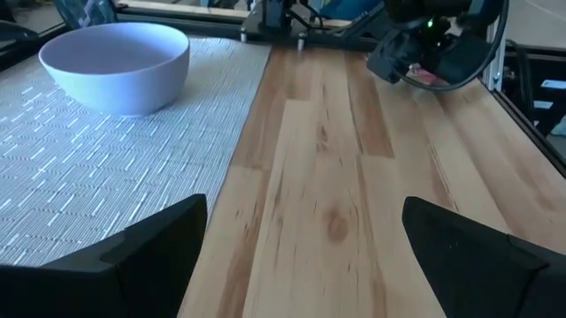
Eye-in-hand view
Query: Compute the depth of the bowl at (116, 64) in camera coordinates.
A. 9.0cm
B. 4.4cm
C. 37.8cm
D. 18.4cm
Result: C. 37.8cm
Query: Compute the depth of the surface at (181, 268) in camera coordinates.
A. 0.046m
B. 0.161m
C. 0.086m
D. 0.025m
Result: C. 0.086m
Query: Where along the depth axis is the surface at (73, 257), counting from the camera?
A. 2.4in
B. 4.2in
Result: A. 2.4in
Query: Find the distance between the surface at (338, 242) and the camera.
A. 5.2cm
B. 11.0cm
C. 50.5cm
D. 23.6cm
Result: D. 23.6cm
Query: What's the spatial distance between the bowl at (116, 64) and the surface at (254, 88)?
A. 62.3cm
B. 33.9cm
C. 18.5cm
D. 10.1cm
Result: C. 18.5cm
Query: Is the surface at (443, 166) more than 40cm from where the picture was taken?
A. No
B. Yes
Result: A. No
